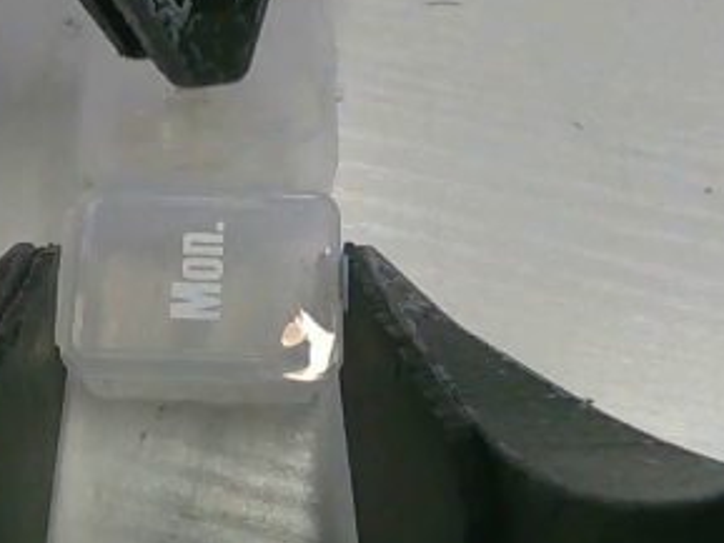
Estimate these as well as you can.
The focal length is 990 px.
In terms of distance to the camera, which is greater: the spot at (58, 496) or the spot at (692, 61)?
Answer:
the spot at (692, 61)
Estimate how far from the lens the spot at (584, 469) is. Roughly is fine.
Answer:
7 cm
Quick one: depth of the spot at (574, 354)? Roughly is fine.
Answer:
17 cm
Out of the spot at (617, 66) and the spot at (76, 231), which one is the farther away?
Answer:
the spot at (617, 66)
